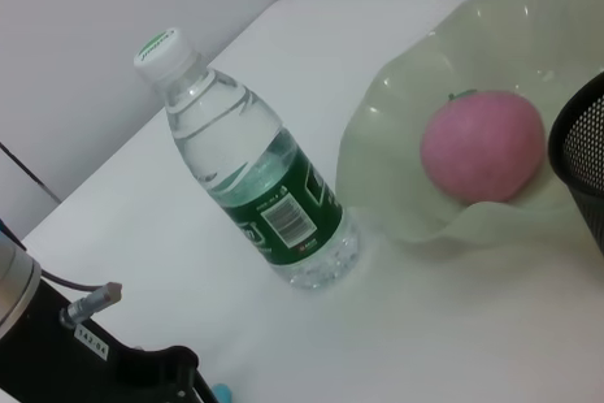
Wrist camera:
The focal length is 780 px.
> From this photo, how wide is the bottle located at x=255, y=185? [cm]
5.8
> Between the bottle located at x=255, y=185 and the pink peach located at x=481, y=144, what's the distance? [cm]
12.4
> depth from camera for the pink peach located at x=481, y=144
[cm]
41.8
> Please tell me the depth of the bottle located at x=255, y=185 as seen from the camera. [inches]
17.4
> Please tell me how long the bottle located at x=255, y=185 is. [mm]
179
